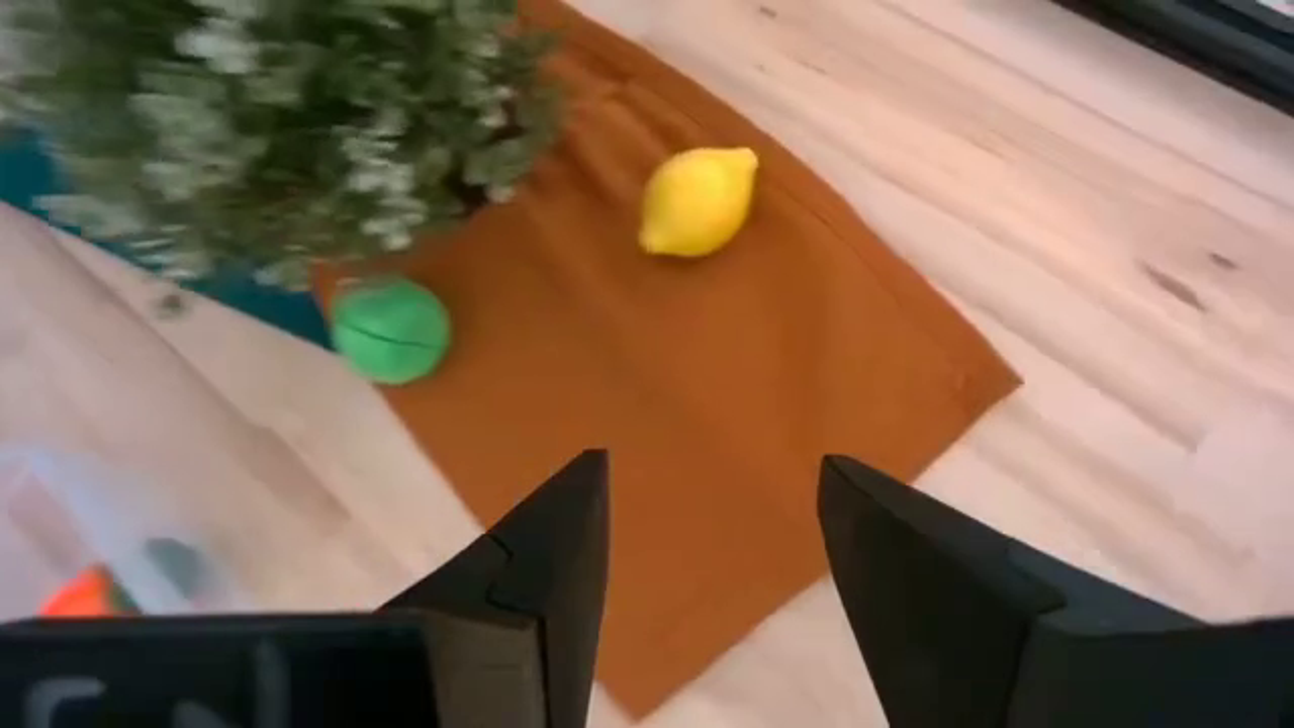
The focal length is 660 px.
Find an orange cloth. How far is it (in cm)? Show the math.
Pixel: (769, 385)
Edge pixels: (457, 494), (802, 163)
Span in pixels = √((802 - 457)² + (494 - 163)²) = 478 px
Real span ≈ 22.5 cm
Distance = focal length · real span / span in pixels = 660 · 22.5 / 478 = 31.1 cm
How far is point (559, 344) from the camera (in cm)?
31.2
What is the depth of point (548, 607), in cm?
6.1
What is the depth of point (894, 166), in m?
0.294
